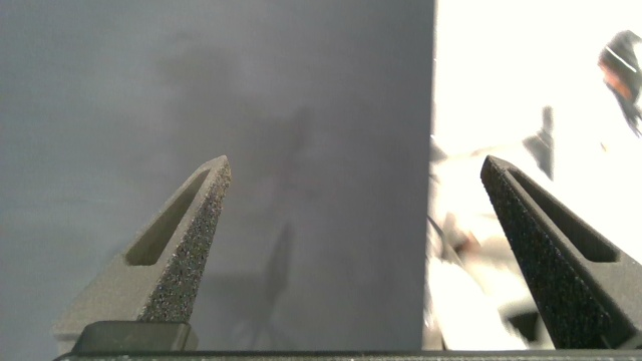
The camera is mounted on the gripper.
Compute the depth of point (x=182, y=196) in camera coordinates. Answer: 10.0 cm
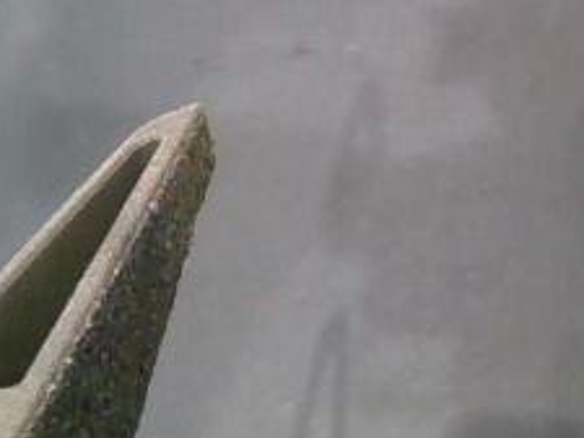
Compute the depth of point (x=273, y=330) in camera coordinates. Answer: 26.3 cm
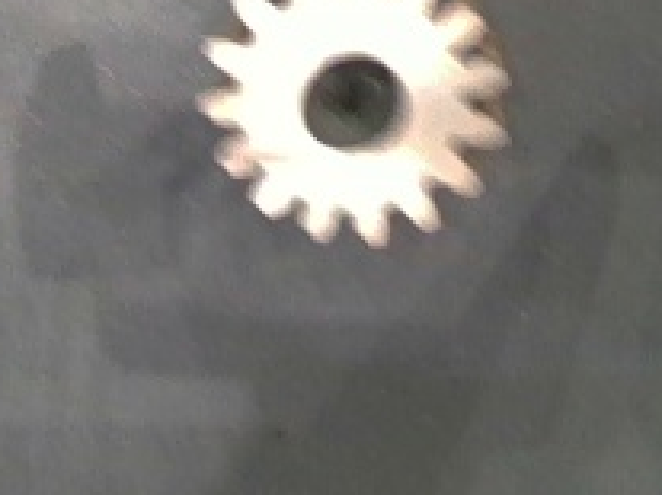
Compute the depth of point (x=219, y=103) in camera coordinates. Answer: 14.7 cm
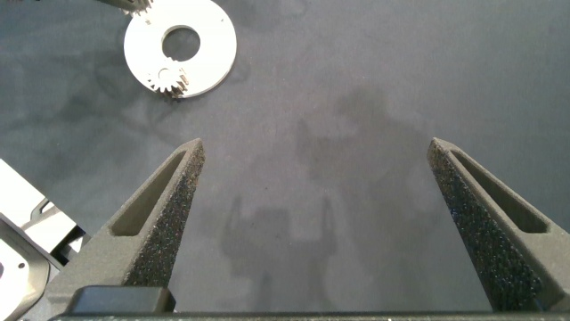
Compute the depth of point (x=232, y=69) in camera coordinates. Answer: 36.7 cm
